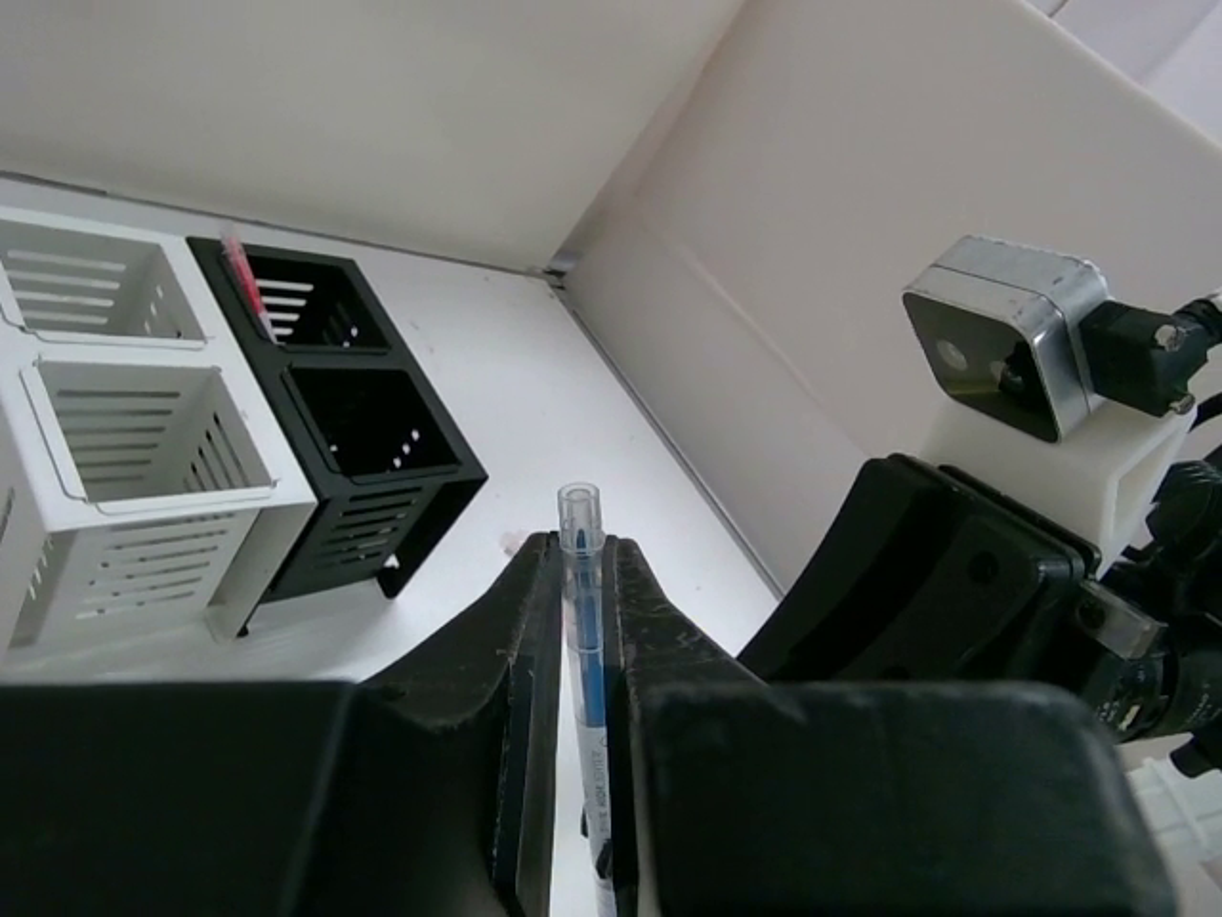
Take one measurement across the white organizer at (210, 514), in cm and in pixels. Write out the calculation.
Actual size: about 20.5 cm
Edges: (157, 235), (157, 627)
Size in the image = 627 - 235 = 392 px
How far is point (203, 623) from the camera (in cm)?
40.9
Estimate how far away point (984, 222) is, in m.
0.710
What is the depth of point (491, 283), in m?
0.877
